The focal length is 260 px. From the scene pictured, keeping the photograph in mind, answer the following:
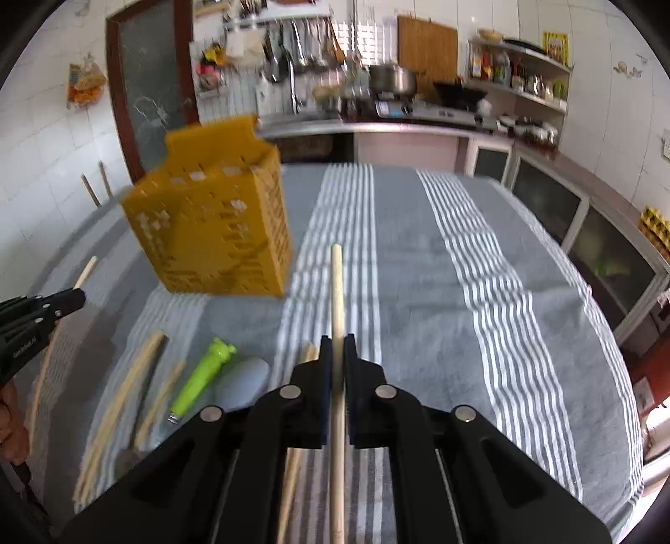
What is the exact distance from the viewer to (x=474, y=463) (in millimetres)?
41

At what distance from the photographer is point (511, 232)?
326mm

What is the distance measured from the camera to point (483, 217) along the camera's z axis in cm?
35.7

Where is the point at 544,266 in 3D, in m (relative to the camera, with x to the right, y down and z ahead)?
(0.283, -0.012, 0.266)

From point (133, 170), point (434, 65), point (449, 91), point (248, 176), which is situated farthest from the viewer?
point (133, 170)

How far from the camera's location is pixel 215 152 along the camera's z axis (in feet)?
0.734

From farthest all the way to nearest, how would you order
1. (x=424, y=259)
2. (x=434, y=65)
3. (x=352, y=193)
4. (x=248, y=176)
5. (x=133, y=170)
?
(x=133, y=170) → (x=434, y=65) → (x=352, y=193) → (x=424, y=259) → (x=248, y=176)

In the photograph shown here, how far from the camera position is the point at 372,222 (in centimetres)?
34.7

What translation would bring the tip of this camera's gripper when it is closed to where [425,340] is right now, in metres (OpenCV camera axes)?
(0.076, 0.021, 0.080)

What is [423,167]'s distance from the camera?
1148 millimetres

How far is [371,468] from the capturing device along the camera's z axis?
0.451ft

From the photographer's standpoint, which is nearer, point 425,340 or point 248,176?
point 248,176

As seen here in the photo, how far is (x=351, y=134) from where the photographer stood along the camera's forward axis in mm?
965

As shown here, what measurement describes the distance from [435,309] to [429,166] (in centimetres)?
114.5

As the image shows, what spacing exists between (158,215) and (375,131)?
38.52 inches

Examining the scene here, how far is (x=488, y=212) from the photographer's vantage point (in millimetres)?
368

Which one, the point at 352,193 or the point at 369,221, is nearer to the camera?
the point at 369,221

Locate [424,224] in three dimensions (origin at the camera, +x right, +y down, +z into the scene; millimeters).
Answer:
(125, -72, 344)

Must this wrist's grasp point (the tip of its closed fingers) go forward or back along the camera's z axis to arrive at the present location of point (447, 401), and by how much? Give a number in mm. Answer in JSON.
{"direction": "forward", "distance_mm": 39}

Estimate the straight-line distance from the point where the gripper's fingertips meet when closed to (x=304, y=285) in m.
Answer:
0.143

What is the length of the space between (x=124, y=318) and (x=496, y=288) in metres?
0.433

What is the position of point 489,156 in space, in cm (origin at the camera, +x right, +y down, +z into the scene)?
(81.4, -62.7, 108.5)

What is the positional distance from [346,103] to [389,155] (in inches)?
19.01

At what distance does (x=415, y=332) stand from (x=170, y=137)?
317 mm

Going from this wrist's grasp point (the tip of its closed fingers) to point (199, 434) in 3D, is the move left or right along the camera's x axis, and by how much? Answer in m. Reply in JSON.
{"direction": "left", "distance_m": 0.037}

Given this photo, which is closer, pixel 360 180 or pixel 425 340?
pixel 425 340

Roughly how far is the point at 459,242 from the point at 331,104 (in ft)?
4.301
